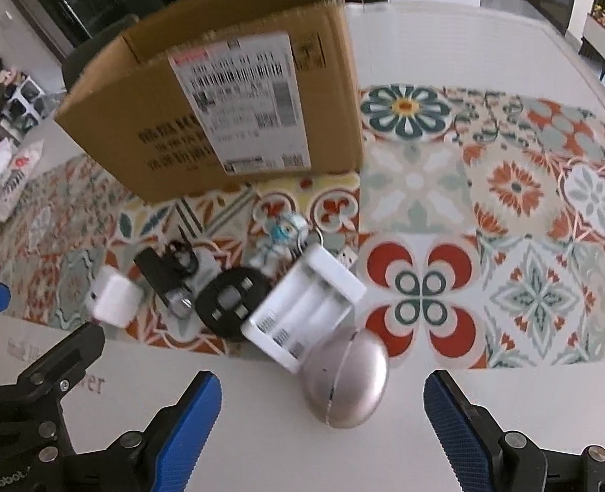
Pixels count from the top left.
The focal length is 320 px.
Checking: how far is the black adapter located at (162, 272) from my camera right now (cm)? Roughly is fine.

Roughly 24 cm.

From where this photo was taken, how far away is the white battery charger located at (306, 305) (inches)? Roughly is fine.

Roughly 8 in.

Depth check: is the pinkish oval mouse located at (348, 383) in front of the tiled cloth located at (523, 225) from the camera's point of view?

Yes.

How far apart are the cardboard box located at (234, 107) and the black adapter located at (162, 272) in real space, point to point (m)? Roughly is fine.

Roughly 0.14 m.

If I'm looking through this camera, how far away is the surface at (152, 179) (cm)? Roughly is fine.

Roughly 28 cm.

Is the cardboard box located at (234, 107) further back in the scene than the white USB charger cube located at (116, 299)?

No.

